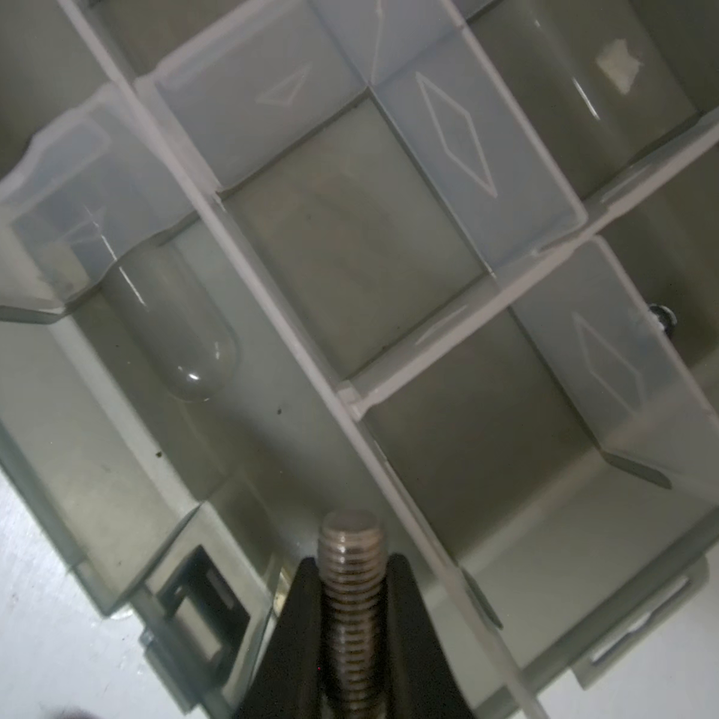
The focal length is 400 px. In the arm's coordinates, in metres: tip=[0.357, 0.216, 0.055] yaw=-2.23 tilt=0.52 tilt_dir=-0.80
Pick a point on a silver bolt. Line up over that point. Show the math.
Silver bolt: at (350, 545)
Where the gripper would land: (350, 578)
Offset right in the image ≈ -0.001 m
Offset up in the image ≈ 0.013 m
Image right, in the arm's axes = (cos(yaw), sin(yaw)) = (cos(-2.23), sin(-2.23)) = (-0.612, -0.790)
Image up, in the arm's axes = (-sin(yaw), cos(yaw)) = (0.790, -0.612)
Move = offset right × image right + offset up × image up = -0.001 × (-0.612, -0.790) + 0.013 × (0.790, -0.612) = (0.011, -0.007) m
Target = tip + move = (0.357, 0.216) + (0.011, -0.007) = (0.368, 0.209) m
Distance to move = √(0.011² + (-0.007)²) = 0.013 m
Lined up to begin with (within 0.02 m)? 0.013 < 0.02, so yes
